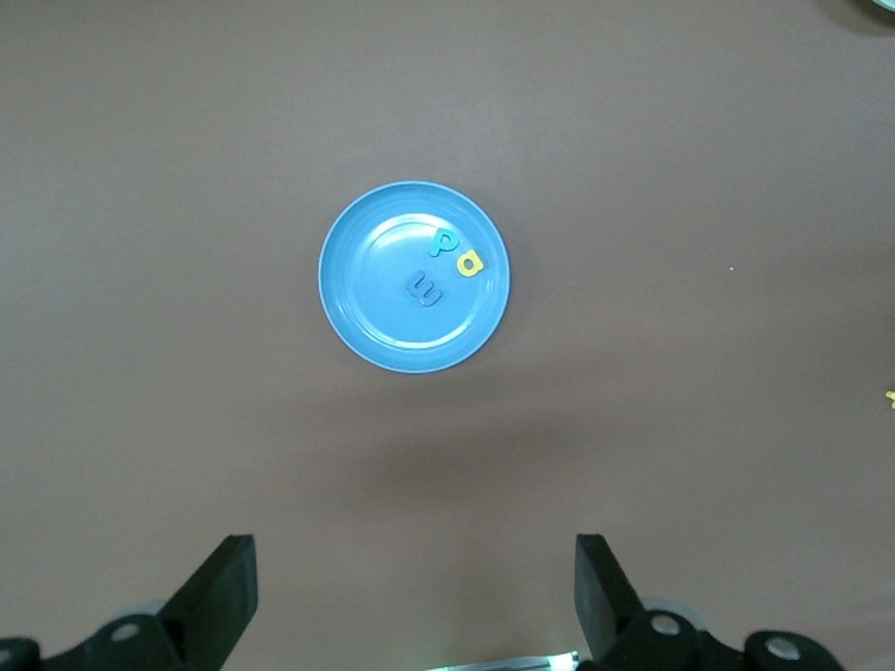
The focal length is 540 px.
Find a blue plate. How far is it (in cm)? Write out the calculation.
Location: (414, 264)
Endpoints: (319, 277), (509, 277)
Span in pixels = 509 - 319 = 190 px
Real span ≈ 19.7 cm
Depth = focal length · real span / span in pixels = 540 · 19.7 / 190 = 56.0 cm
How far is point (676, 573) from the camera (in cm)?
64.7
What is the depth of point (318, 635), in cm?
66.0
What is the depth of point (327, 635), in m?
0.660
